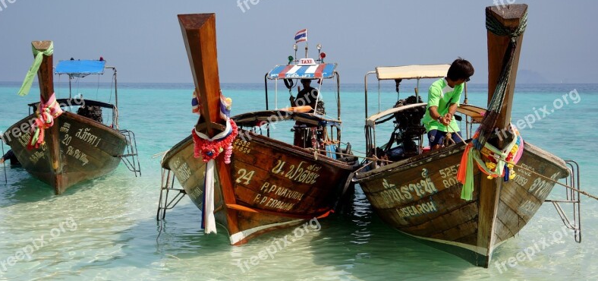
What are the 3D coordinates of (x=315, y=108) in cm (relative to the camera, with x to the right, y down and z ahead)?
(23, -46, 853)

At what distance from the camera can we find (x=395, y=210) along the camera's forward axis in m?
6.87

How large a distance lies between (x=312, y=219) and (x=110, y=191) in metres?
4.61

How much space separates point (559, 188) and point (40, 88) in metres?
9.18

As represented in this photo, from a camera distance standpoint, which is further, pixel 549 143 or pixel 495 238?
pixel 549 143

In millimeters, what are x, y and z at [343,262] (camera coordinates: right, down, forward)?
(512, 1405, 6970)

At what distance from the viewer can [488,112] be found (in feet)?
16.8

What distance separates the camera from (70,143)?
10.3 metres

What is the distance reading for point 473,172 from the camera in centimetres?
552

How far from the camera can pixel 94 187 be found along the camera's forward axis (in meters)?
11.4

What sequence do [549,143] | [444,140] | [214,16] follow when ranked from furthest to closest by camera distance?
[549,143] > [444,140] > [214,16]

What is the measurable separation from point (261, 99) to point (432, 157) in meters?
53.8

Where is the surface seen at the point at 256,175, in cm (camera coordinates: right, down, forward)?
(-49, 40, 693)

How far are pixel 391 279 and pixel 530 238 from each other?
260cm

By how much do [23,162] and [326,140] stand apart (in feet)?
19.9

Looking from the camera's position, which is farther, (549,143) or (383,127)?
(383,127)

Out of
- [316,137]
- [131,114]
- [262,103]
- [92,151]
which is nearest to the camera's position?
[316,137]

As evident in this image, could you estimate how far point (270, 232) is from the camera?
793cm

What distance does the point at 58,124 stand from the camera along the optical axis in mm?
9820

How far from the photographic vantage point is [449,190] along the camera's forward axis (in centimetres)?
600

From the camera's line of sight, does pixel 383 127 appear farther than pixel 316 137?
Yes

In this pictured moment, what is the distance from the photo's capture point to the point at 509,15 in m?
4.60

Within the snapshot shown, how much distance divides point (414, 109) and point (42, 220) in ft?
18.3
